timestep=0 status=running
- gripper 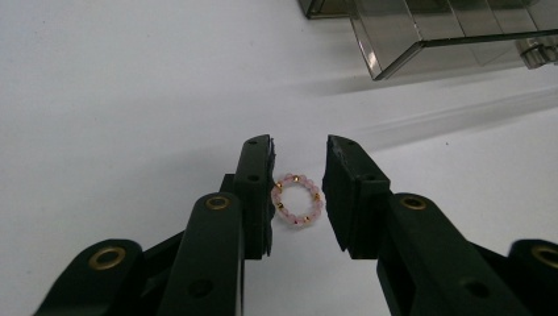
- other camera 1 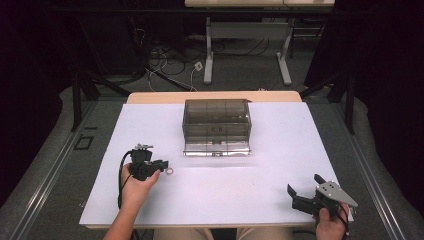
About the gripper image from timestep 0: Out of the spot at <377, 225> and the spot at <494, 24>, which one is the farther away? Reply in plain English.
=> The spot at <494, 24> is further away.
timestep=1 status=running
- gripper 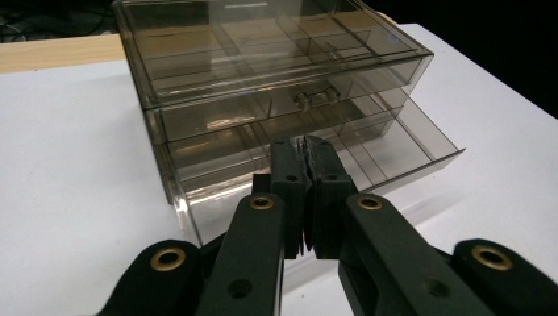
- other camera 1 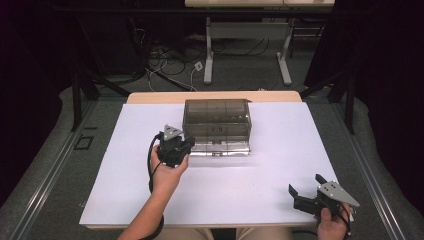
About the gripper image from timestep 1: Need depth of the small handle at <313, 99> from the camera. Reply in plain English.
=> I'd estimate 20.8 centimetres.
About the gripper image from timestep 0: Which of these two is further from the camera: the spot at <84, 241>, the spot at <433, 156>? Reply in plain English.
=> The spot at <433, 156> is further away.
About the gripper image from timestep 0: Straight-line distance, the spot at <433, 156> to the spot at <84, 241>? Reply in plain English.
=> Estimated: 19.2 centimetres.
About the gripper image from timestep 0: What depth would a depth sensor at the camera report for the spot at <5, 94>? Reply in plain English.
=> Approximately 12.9 centimetres.
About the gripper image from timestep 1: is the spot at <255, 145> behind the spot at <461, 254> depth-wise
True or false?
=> true
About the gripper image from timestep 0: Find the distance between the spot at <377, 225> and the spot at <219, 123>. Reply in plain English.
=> Roughly 9.9 centimetres.
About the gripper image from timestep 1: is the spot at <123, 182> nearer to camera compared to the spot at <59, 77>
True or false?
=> true
